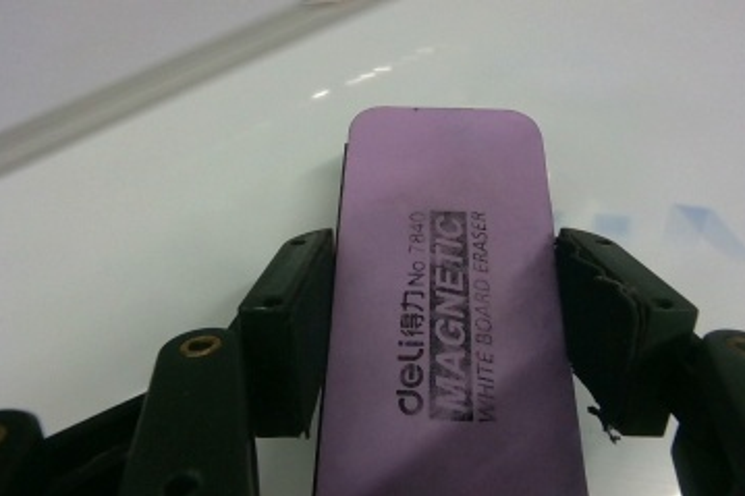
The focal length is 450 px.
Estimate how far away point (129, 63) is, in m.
0.177
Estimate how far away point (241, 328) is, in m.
0.068
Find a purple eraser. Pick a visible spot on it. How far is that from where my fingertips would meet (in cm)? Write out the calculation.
Where the fingertips would meet: pixel (441, 279), depth ≈ 11.4 cm
Purple eraser: pixel (449, 420), depth ≈ 7.7 cm
Forward = object depth − fingertip depth = 7.7 − 11.4 = -3.7 cm
Right of the fingertips ≈ -0.2 cm
Down from the fingertips ≈ 2.2 cm
Total distance = √(forward² + right² + down²) = √((-3.7)² + (-0.2)² + 2.2²) = 4.3 cm
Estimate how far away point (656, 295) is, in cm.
6.8
